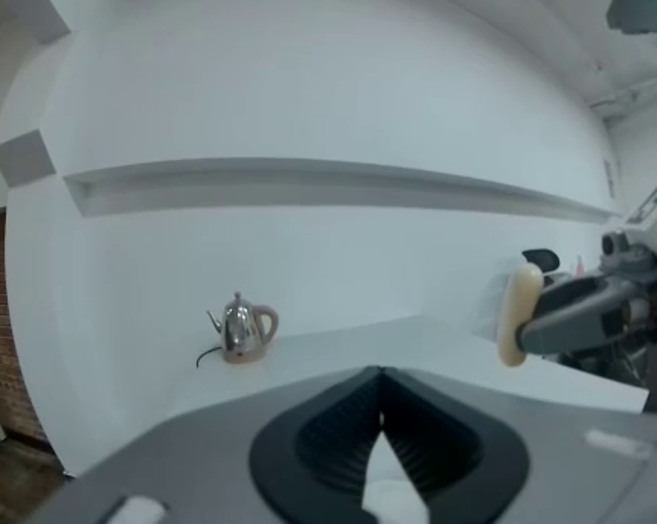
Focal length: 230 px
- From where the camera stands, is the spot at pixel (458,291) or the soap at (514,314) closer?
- the soap at (514,314)
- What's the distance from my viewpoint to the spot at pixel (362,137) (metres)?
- 0.834m
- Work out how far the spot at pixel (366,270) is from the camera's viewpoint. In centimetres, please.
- 99.0cm
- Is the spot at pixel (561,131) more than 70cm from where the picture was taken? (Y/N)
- Y
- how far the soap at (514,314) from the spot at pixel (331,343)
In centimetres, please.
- 76.0cm
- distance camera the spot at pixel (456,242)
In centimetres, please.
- 107.6cm
